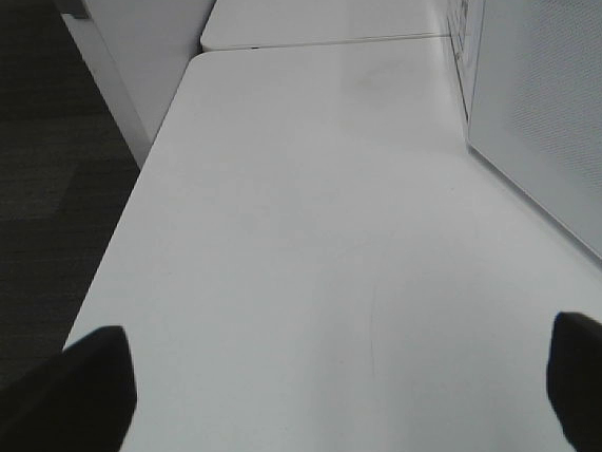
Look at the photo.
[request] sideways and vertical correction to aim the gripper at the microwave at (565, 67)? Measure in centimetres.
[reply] Right 16.8 cm / up 3.9 cm
